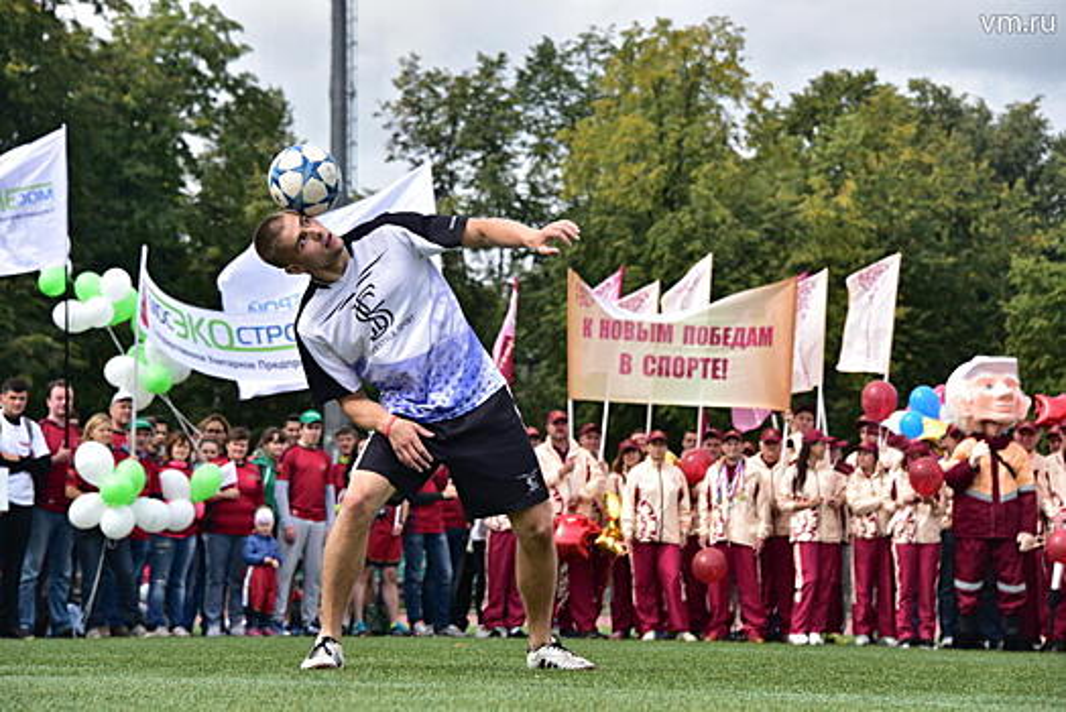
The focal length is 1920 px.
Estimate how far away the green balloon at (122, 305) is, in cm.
1765.6
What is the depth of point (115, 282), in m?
17.562
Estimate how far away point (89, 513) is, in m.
14.719
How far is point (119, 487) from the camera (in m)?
14.734
